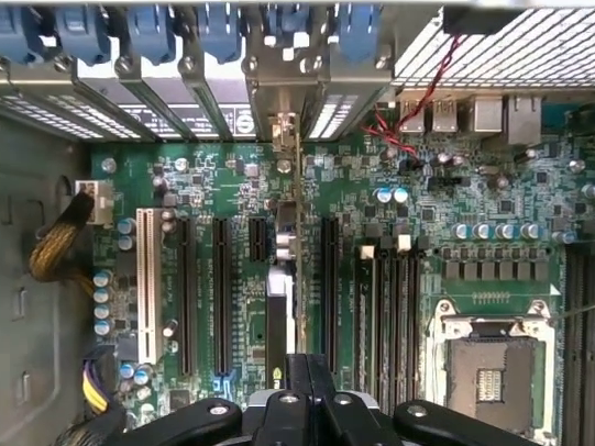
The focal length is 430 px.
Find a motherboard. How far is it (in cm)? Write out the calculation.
Location: (426, 279)
Endpoints: (96, 286), (565, 286)
Size in the image = 565 - 96 = 469 px
Actual size ~ 27.1 cm
Distance = focal length * actual size / size in the image = 430 * 27.1 / 469 = 24.8 cm
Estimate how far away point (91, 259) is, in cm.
24.9
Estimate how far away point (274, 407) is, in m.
0.103
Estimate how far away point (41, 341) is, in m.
0.208
